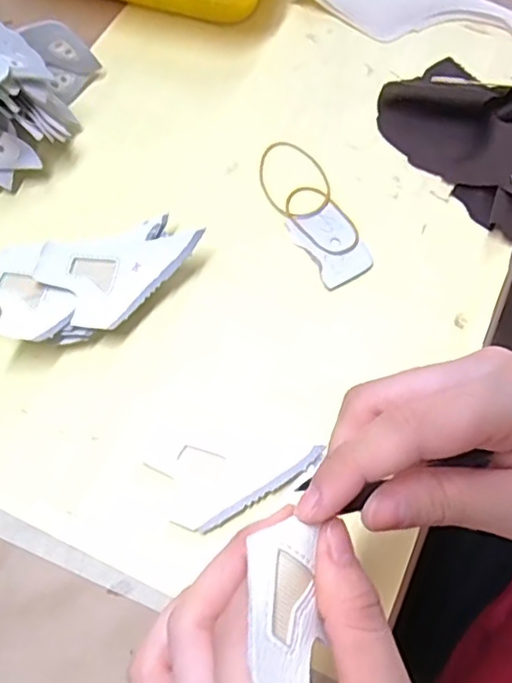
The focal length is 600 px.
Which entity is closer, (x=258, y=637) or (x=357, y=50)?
(x=258, y=637)

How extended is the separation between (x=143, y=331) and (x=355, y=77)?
0.238 meters

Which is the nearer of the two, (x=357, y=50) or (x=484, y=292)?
(x=484, y=292)

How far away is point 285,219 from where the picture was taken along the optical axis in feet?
1.219

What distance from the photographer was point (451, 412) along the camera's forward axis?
18.2cm

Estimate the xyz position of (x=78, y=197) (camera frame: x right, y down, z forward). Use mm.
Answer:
(-110, -89, 376)

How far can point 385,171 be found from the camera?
0.390m

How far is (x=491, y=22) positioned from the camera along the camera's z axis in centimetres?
44.4

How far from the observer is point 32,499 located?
30.4 centimetres

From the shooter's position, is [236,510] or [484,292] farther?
[484,292]

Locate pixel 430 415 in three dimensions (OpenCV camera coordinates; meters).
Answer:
(0.053, 0.023, 0.182)

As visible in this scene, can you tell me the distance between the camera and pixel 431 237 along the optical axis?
0.374 metres

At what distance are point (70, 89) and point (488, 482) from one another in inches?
14.09

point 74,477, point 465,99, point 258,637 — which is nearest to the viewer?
point 258,637

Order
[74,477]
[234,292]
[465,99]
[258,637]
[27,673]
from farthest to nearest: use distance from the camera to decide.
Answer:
[465,99] → [234,292] → [74,477] → [27,673] → [258,637]

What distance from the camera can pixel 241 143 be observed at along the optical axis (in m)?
0.391

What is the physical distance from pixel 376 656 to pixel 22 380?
0.779ft

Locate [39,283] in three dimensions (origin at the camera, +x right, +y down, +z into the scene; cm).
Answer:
(-11.6, -3.1, 32.5)

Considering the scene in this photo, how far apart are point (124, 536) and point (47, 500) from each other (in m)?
0.043

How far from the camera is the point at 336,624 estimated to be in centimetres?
17.4

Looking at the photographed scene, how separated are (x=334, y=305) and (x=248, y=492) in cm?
11.9

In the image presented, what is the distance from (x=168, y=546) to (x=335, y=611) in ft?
0.460

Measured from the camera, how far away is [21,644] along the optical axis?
0.917 ft
